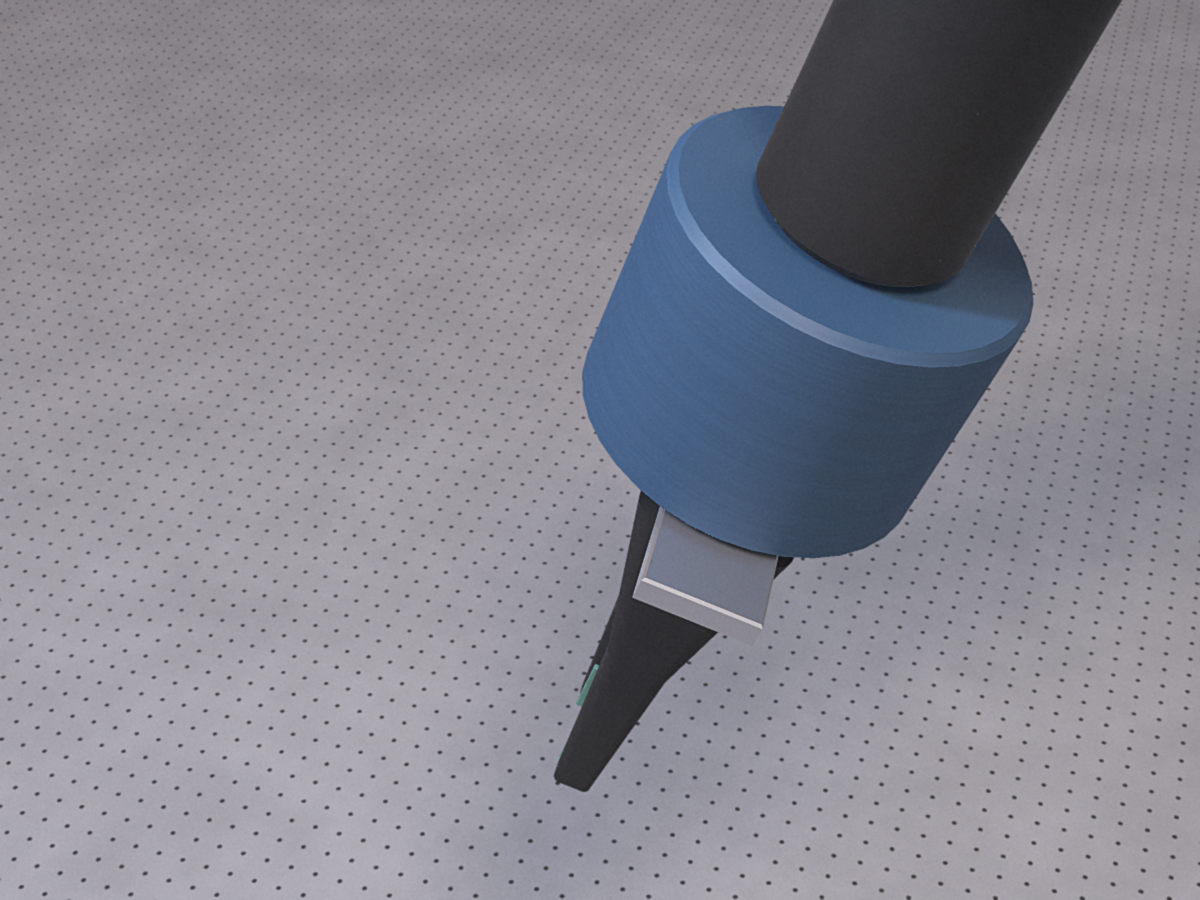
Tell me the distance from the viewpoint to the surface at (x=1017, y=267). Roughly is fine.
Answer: Depth: 308 mm.
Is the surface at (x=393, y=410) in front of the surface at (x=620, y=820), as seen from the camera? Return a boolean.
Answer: false
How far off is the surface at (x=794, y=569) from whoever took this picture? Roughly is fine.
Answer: About 1007 mm.
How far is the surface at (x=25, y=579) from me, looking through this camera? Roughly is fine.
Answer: Maybe 1003 mm.
